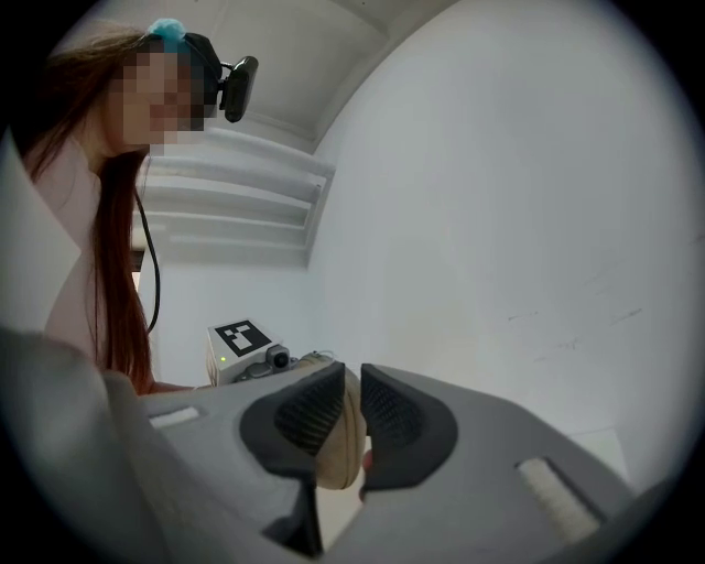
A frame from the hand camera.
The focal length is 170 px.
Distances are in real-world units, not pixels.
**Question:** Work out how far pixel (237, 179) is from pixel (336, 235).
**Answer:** around 687 millimetres

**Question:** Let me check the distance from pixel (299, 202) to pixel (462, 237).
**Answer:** around 1117 millimetres

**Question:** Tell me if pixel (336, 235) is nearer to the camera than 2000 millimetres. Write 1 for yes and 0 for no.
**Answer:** 1

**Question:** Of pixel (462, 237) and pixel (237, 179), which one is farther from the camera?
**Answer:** pixel (237, 179)

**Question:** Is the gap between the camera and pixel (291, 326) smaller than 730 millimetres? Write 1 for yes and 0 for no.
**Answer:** 0

